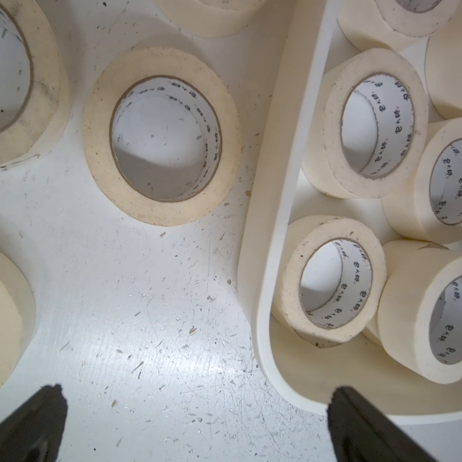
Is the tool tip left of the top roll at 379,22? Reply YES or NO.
YES

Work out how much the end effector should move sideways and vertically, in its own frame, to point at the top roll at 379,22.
The gripper should go 150 millimetres right and 138 millimetres up.

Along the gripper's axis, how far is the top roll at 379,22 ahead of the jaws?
It's 218 millimetres.

